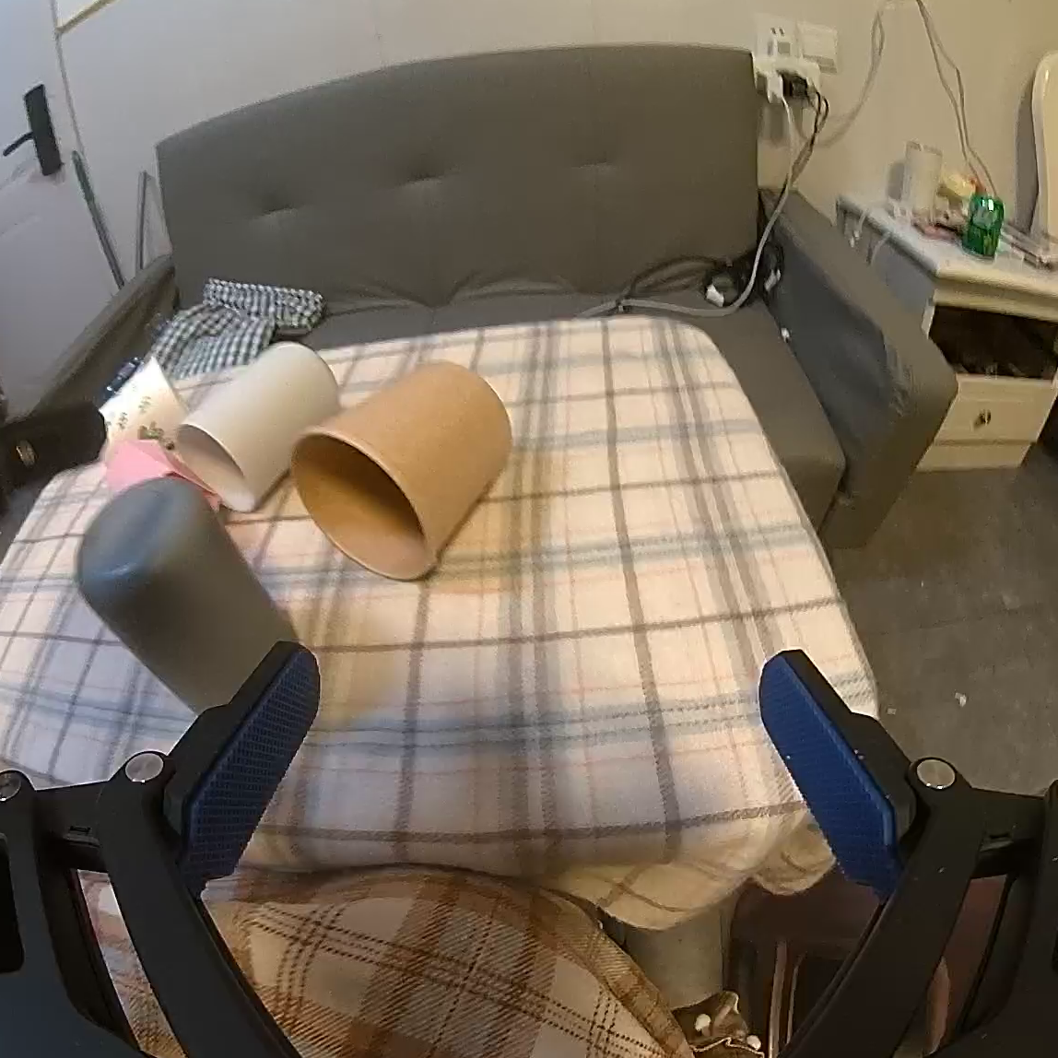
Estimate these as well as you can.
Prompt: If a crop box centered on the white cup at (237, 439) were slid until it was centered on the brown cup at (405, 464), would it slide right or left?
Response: right

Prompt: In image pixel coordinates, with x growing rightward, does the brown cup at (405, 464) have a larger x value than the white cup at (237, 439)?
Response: yes

